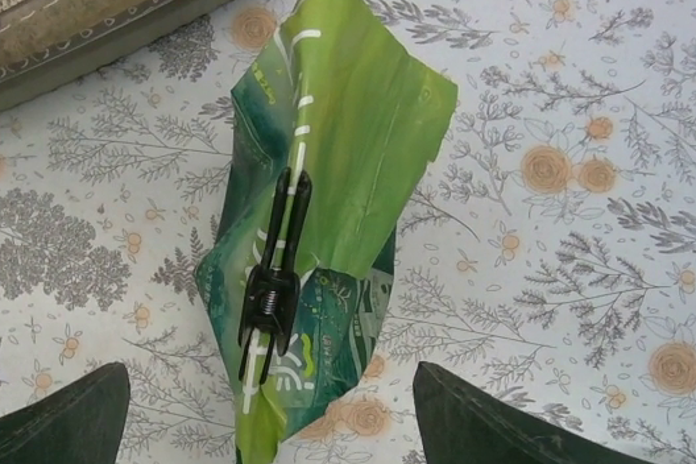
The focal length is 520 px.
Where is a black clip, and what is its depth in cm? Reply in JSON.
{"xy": [270, 298], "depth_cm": 21.3}
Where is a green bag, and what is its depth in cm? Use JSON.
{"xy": [335, 103], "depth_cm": 23.8}
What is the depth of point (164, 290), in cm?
41.1
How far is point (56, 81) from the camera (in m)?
0.40
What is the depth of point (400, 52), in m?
0.27
